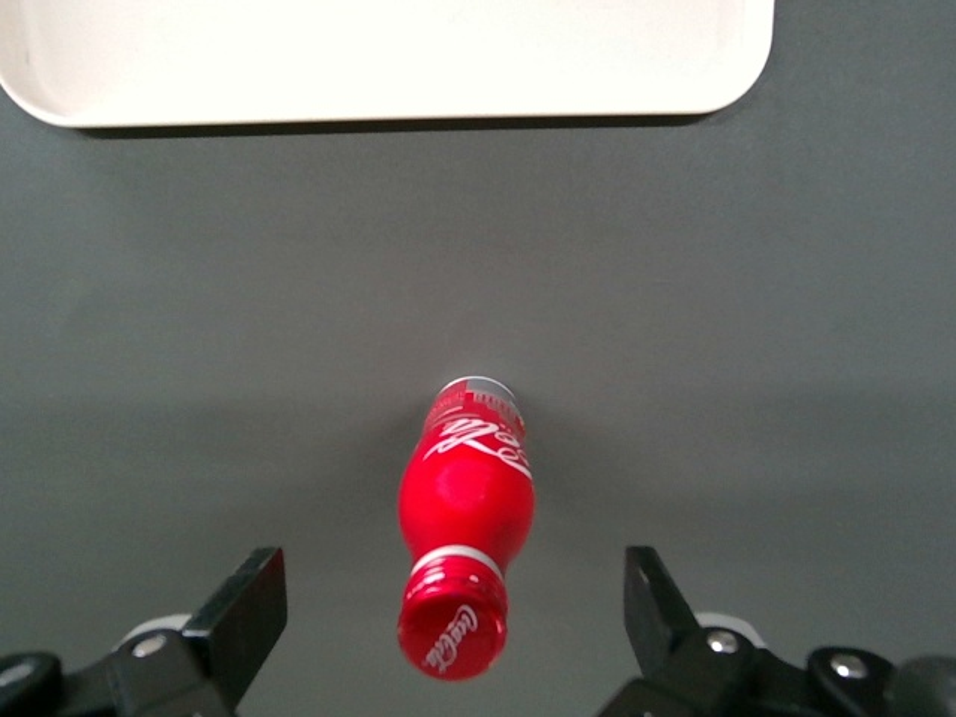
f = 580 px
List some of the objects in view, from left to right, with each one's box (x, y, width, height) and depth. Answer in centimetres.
1. white tray: [0, 0, 774, 127], 28.6 cm
2. red Coca-Cola bottle: [397, 376, 138, 304], 18.7 cm

